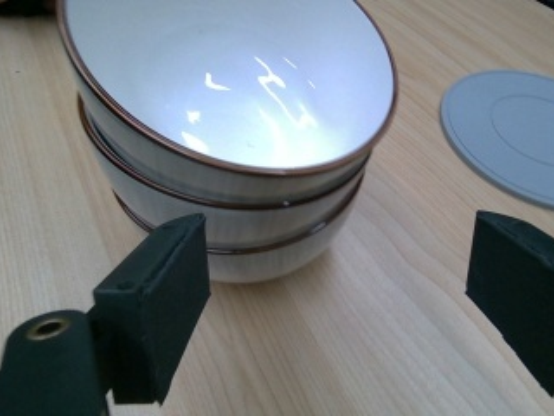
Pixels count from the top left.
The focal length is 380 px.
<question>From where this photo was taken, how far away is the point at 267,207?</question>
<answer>It's roughly 12.3 centimetres from the lens.</answer>
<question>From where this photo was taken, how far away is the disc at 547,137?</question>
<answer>It's roughly 27.1 centimetres from the lens.</answer>
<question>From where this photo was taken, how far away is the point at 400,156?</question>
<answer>It's roughly 26.3 centimetres from the lens.</answer>
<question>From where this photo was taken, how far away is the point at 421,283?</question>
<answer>It's roughly 20.4 centimetres from the lens.</answer>
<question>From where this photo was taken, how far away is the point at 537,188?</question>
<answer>It's roughly 24.1 centimetres from the lens.</answer>
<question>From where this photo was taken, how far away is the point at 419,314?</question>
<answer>It's roughly 19.4 centimetres from the lens.</answer>
